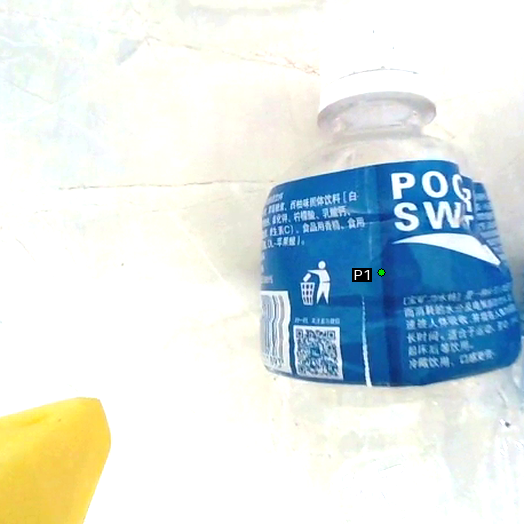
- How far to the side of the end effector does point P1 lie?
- 1.0 centimeters to the right
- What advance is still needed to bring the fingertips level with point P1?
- 1.3 centimeters
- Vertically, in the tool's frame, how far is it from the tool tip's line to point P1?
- 2.8 centimeters up
